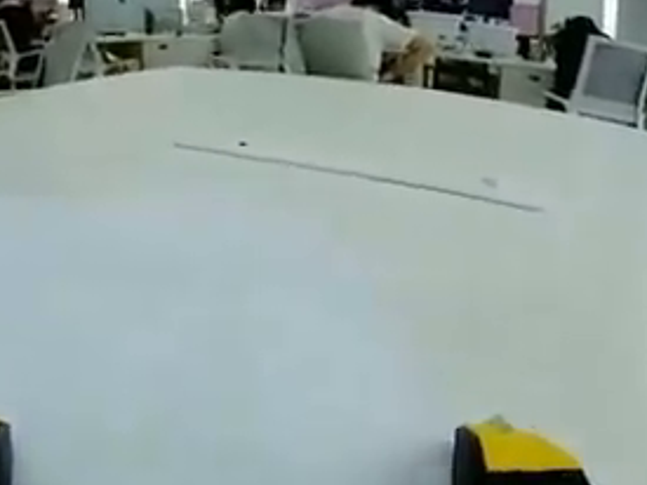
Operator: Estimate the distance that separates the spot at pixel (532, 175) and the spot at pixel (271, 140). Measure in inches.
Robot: approx. 9 in
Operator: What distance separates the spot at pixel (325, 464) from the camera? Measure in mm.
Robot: approx. 120 mm
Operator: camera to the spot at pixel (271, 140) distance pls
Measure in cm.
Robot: approx. 43 cm
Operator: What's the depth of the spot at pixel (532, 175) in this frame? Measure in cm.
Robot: approx. 40 cm
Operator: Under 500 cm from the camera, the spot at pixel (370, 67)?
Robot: yes
